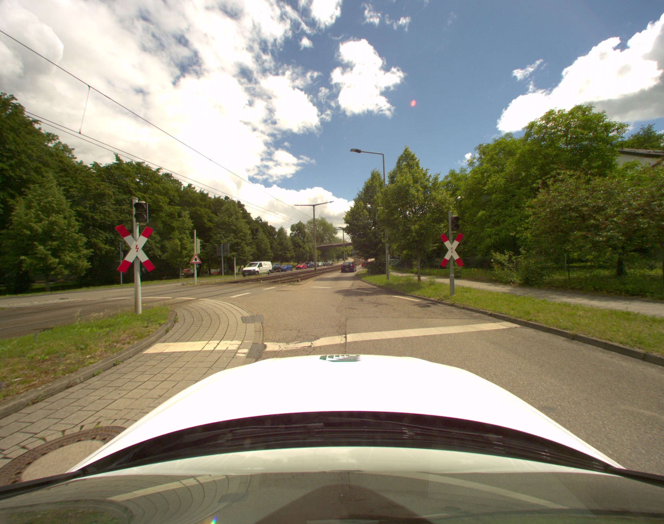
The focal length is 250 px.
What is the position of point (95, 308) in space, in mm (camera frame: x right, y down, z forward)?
(-8777, 1719, 9059)

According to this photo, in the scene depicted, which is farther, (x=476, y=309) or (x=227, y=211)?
(x=227, y=211)

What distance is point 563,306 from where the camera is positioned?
634cm

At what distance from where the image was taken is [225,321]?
20.5 feet

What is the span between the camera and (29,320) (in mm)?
7203

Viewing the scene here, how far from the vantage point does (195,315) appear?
23.1 ft

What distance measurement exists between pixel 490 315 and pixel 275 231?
65.9 metres

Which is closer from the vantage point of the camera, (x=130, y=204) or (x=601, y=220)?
(x=601, y=220)

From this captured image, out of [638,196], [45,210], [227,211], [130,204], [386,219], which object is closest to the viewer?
[638,196]

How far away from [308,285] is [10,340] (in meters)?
12.3

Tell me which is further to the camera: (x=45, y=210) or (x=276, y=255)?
(x=276, y=255)

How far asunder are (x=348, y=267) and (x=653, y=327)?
27482 mm

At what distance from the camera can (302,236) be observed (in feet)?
222

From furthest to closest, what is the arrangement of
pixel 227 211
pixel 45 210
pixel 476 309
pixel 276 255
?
pixel 276 255
pixel 227 211
pixel 45 210
pixel 476 309

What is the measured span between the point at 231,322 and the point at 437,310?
5.80 meters

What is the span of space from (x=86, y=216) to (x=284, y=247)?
35.0 meters

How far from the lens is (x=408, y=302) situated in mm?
8980

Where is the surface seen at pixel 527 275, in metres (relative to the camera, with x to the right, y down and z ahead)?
(8.08, 0.64, 10.51)

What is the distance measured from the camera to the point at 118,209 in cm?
2585

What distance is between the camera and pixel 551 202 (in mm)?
9674

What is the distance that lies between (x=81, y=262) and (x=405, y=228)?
2431 cm

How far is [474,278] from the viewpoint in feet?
45.0

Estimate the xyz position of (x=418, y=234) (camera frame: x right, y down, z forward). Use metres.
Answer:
(4.07, -1.30, 12.39)
